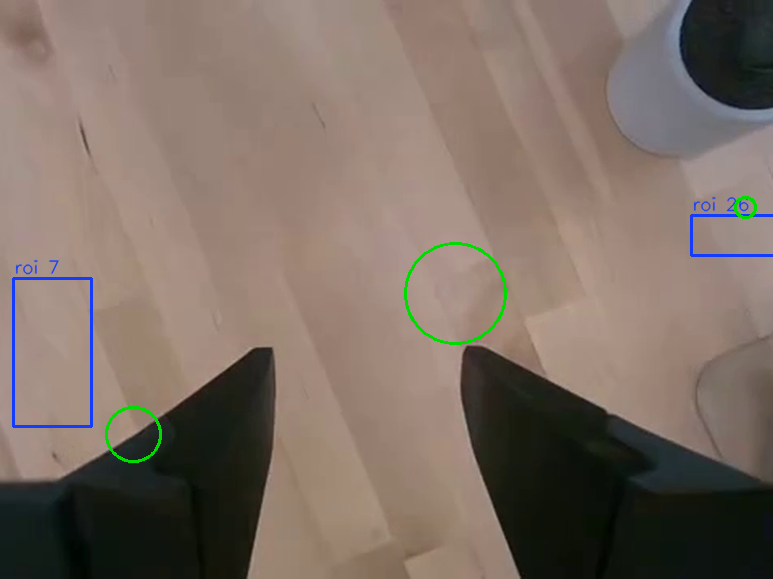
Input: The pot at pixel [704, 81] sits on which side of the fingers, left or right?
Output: I'd say right.
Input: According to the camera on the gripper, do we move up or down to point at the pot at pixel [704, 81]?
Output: It has to go up to point at the pot at pixel [704, 81].
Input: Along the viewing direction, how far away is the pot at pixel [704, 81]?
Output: I'd estimate 28.8 centimetres.
